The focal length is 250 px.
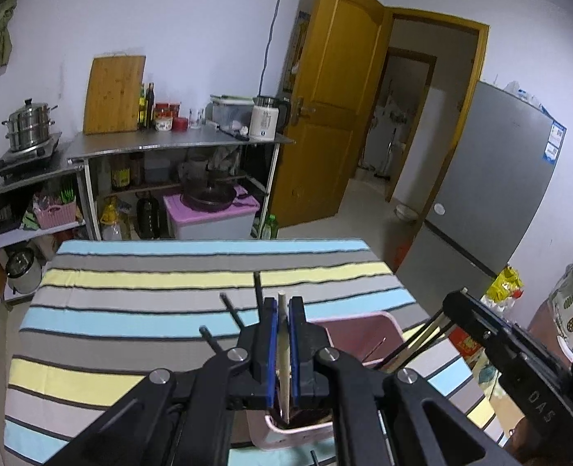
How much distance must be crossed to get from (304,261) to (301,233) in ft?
4.652

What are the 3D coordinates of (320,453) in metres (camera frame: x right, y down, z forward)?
(0.042, 0.261, 0.213)

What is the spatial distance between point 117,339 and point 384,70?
3.780 m

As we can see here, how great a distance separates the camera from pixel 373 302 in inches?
17.79

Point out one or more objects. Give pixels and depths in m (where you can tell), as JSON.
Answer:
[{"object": "steamer pot", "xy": [30, 123]}, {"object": "pale wooden chopstick", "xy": [283, 351]}, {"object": "kettle", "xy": [264, 119], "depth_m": 1.214}, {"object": "wooden door", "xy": [338, 92], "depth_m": 1.512}, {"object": "steel counter", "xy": [178, 138], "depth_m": 1.091}, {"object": "striped tablecloth", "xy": [162, 318], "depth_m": 0.325}]

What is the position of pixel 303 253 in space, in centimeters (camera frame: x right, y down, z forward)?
(3.9, 4.5, 56.2)

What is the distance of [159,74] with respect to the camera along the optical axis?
1.086 m

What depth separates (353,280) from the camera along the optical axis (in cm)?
50.2

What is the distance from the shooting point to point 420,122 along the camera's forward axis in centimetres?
244.8

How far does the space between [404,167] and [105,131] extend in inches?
118.38

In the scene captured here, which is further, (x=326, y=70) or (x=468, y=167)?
(x=326, y=70)

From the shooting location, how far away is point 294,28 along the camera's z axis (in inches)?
53.39

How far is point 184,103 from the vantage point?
128.1cm

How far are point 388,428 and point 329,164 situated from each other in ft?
6.337

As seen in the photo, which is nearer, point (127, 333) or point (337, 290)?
point (127, 333)

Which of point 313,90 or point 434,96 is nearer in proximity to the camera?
point 313,90

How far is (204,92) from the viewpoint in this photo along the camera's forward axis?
131.6 centimetres

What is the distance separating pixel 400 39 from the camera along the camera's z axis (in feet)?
7.311
